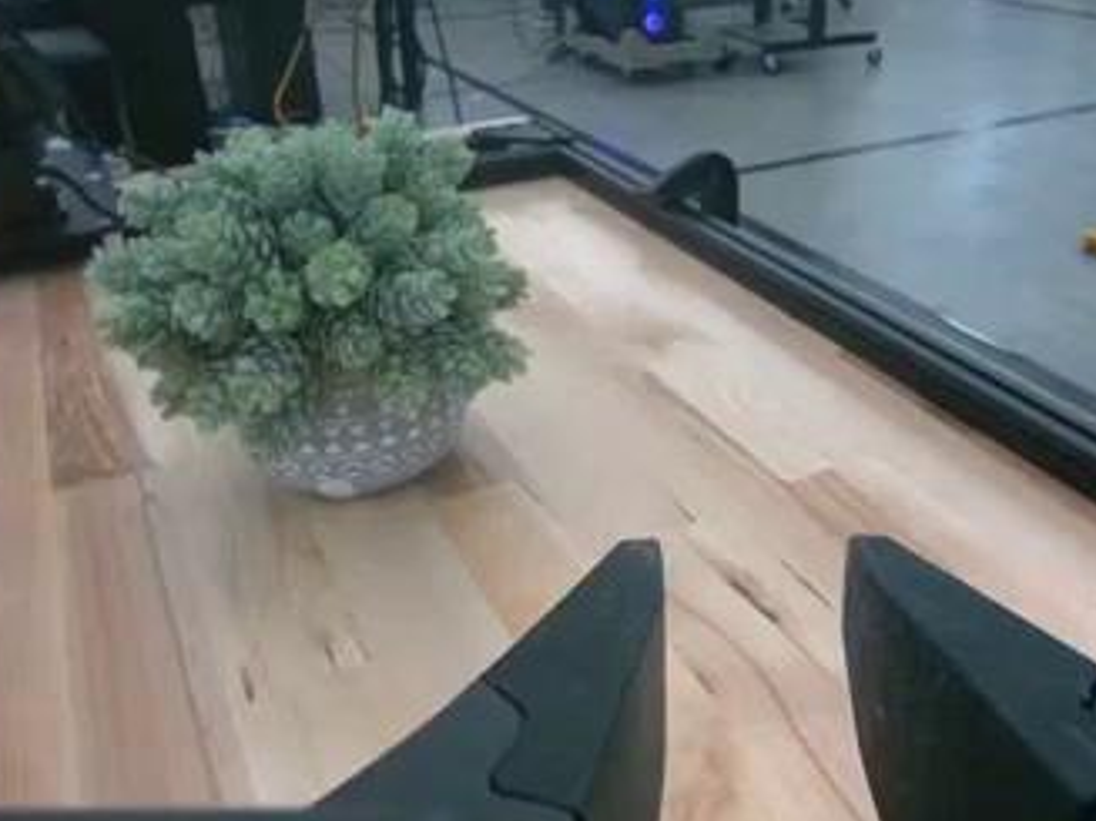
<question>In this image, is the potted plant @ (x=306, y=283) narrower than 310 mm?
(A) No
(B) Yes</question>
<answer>(B) Yes</answer>
